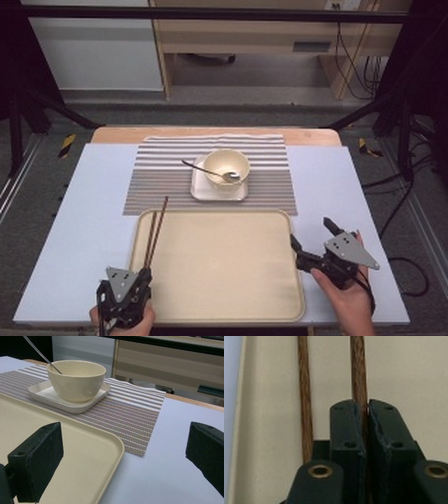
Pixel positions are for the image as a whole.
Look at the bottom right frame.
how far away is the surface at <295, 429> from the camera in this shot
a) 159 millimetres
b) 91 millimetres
a

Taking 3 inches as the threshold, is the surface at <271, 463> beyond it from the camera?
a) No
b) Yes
b

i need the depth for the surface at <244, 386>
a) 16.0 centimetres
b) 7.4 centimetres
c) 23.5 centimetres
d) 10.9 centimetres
a

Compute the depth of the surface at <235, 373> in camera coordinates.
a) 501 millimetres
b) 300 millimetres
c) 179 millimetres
c

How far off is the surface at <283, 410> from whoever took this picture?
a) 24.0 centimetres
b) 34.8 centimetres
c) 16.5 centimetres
c

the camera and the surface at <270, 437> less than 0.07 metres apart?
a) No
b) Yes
a

